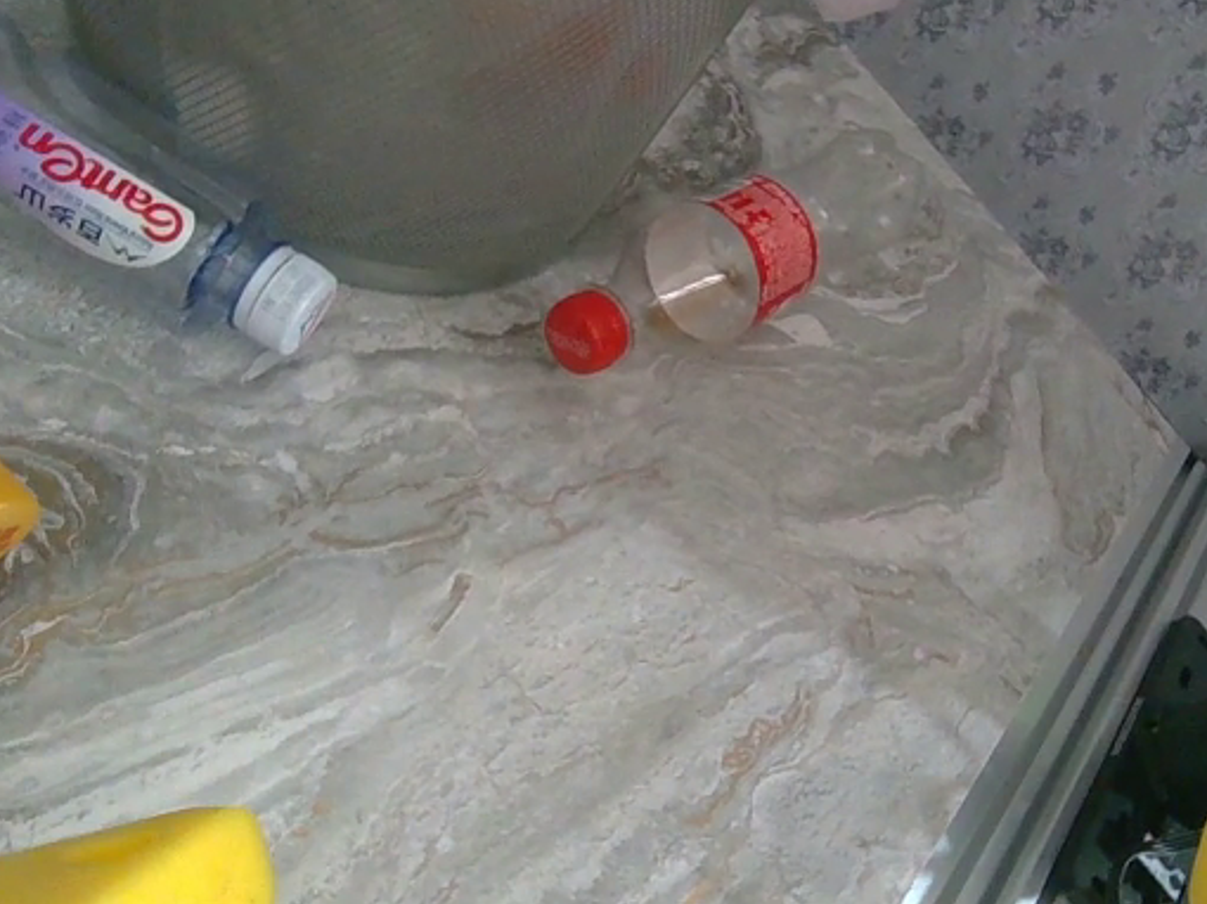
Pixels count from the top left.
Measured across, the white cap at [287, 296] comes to 2.5 cm.
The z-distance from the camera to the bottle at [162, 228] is 26.8 cm.
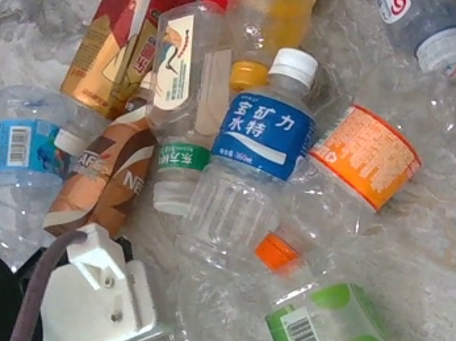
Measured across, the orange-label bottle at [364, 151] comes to 5.4 cm.
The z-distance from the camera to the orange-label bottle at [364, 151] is 29.7 cm.
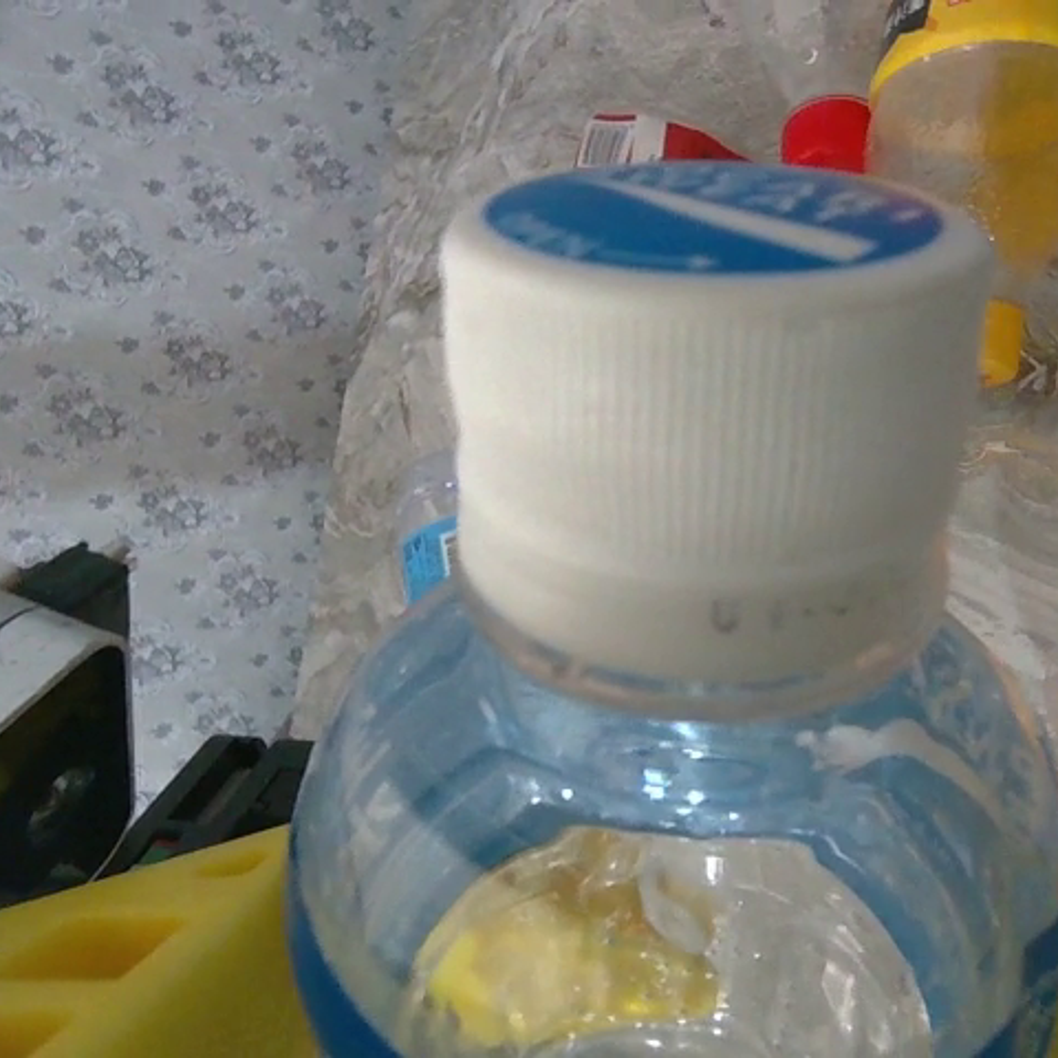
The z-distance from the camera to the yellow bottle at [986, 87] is 22.6 cm.
